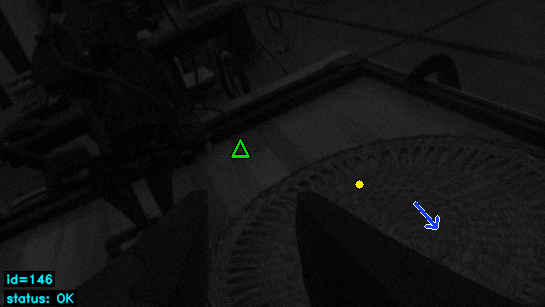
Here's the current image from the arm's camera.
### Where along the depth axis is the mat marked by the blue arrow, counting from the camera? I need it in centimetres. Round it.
It's roughly 47 cm from the lens.

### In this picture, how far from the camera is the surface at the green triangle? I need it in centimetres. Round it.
It's roughly 78 cm from the lens.

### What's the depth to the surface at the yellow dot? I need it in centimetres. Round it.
Its depth is about 57 cm.

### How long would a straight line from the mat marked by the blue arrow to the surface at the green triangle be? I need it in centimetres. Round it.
About 38 cm apart.

